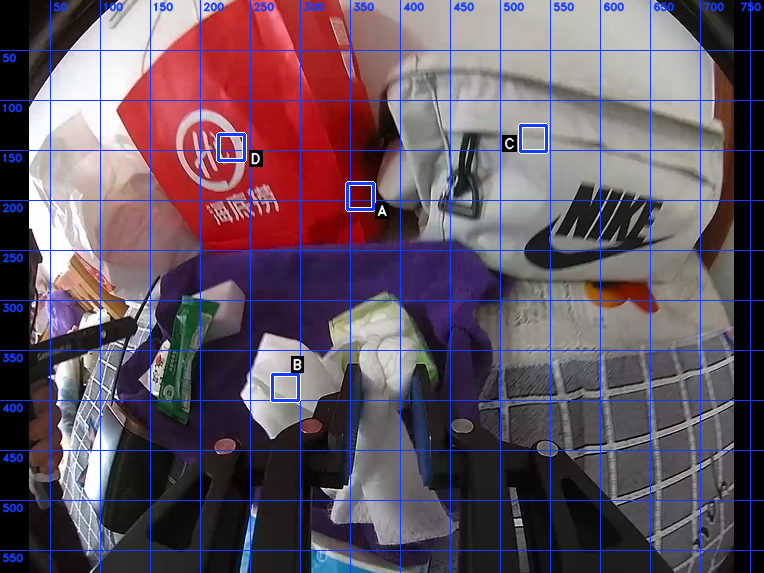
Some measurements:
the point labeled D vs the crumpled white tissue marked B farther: The point labeled D
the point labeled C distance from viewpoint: 14 centimeters
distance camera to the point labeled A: 24 centimeters
